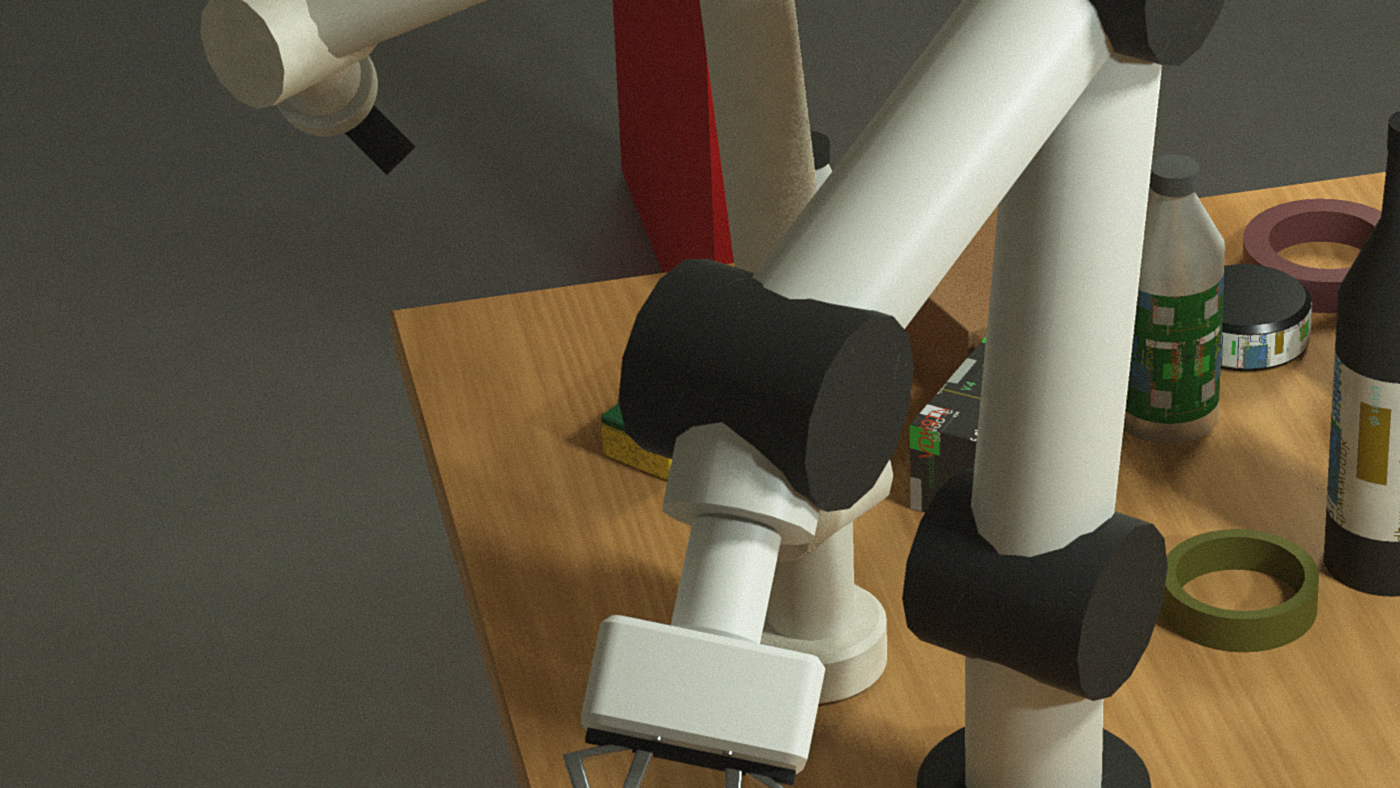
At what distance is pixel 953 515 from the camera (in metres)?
2.197

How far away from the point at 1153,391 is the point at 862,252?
0.658 meters

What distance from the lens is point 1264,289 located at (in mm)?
2711

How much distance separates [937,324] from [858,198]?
26.79 inches

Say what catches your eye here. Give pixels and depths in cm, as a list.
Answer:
- bottle (1176, 312): 257.3 cm

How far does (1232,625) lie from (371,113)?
58.3 centimetres

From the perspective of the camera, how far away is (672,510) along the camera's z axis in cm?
199.3

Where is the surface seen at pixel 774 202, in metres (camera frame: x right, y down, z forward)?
(0.040, -0.104, 2.263)

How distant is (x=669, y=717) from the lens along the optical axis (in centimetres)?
194.3

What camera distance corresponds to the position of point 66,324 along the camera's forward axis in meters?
4.071

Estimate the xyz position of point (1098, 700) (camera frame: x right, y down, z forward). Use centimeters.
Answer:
(21.4, 16.5, 223.8)

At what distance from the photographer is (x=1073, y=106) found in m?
2.063

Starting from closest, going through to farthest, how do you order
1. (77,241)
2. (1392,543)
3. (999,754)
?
(999,754), (1392,543), (77,241)

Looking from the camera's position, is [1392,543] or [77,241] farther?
[77,241]

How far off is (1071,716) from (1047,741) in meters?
0.019

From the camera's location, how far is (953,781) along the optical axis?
2.288m

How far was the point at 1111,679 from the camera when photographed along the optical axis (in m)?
2.202

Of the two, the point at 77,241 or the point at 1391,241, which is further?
the point at 77,241
